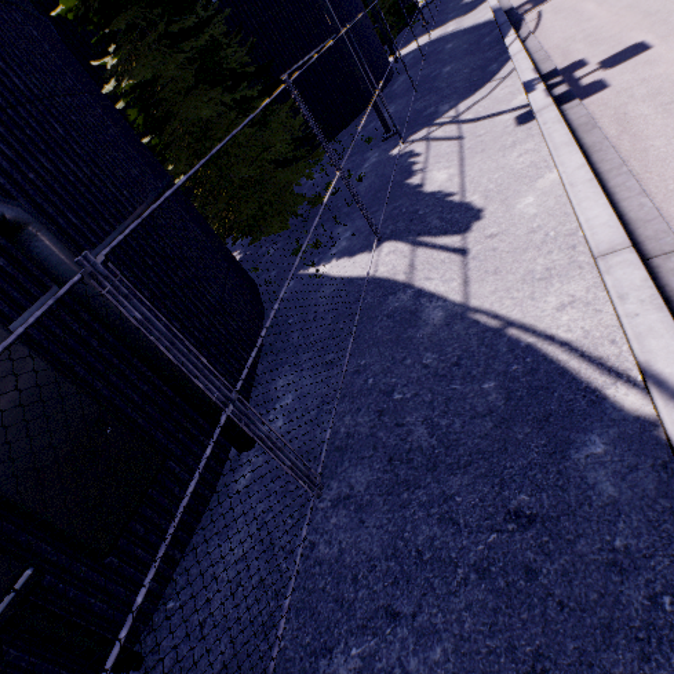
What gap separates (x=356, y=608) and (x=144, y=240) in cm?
521

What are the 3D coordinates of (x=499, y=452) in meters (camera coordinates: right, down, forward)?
(1.49, 1.06, 4.14)

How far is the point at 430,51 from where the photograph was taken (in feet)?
68.0

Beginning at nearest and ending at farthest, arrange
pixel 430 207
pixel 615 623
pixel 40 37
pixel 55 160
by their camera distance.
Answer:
pixel 615 623
pixel 55 160
pixel 40 37
pixel 430 207

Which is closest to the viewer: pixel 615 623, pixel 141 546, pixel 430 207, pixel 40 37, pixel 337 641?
pixel 615 623

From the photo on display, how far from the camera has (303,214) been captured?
12.6 m

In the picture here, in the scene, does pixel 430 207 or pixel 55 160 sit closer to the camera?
pixel 55 160

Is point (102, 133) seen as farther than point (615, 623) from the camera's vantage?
Yes

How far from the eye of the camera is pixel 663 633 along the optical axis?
278 cm

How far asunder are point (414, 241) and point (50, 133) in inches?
220

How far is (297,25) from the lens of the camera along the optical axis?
16.5 m

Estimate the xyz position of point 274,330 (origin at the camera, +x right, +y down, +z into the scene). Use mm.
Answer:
(-1155, -131, 8066)

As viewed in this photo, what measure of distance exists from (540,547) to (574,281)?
10.7 feet

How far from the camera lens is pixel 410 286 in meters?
6.85

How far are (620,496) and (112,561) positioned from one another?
4653 mm

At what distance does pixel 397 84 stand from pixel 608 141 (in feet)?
48.7

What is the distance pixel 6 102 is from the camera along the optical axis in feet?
16.0

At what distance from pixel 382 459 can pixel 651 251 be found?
3505mm

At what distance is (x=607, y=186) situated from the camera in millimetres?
5892

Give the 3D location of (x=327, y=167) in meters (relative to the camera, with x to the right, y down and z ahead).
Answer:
(-0.36, -5.85, 15.16)

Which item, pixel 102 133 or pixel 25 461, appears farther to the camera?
pixel 102 133

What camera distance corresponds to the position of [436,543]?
11.9 feet

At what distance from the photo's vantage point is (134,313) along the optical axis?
3.27 m
